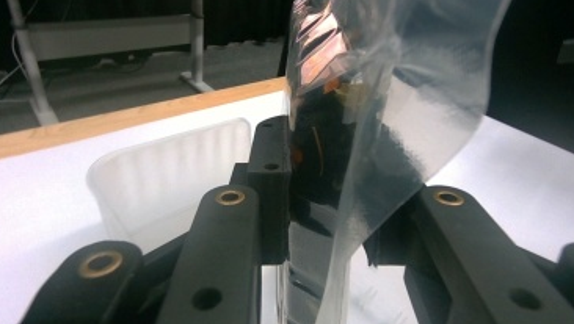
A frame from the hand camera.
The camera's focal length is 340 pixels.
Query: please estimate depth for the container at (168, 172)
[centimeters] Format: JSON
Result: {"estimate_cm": 23.2}
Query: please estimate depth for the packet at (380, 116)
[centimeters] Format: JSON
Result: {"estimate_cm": 7.0}
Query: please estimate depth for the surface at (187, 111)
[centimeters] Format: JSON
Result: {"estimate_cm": 45.4}
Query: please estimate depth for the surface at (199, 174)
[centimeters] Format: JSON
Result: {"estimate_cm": 25.0}
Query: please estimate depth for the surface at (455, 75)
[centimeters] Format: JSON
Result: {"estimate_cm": 6.5}
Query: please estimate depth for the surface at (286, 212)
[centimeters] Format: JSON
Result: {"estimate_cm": 8.6}
